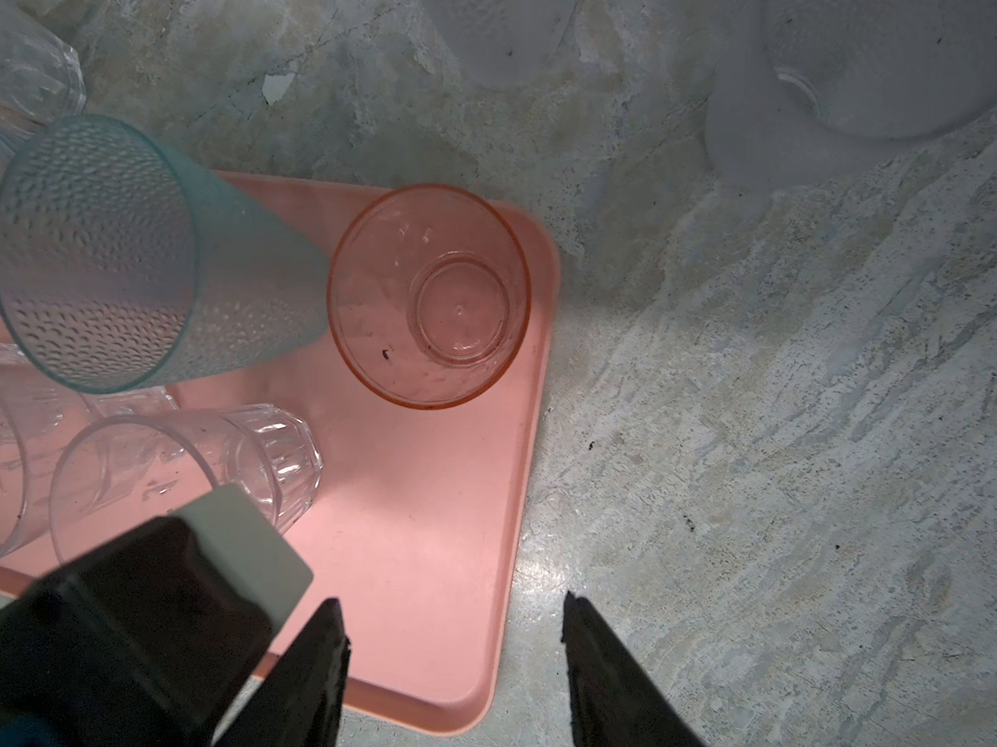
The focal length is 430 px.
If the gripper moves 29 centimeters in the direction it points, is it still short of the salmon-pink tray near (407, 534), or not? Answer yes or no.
No.
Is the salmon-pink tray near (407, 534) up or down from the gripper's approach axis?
Down.
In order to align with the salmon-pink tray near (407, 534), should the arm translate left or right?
left
